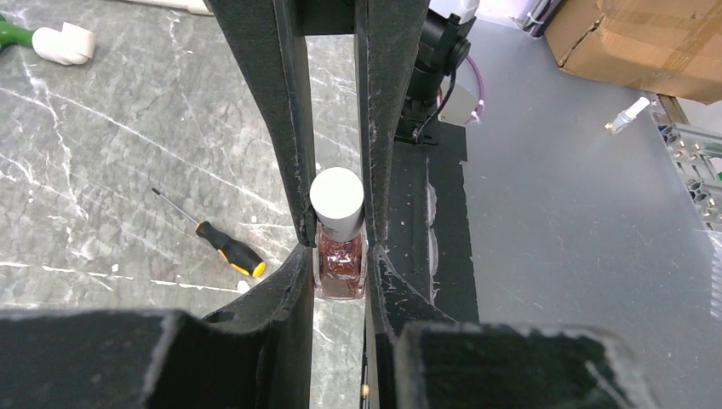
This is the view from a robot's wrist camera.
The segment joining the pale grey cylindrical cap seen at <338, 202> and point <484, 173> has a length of 44.6 cm.
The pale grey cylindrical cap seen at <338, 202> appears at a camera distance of 10.5 cm.
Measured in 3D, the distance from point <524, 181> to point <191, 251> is 44.0 cm.
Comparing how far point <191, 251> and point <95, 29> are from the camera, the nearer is point <191, 251>.
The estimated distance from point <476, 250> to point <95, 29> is 60.5 cm.
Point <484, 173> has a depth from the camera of 51.1 cm.
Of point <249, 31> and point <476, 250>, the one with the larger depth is point <476, 250>.
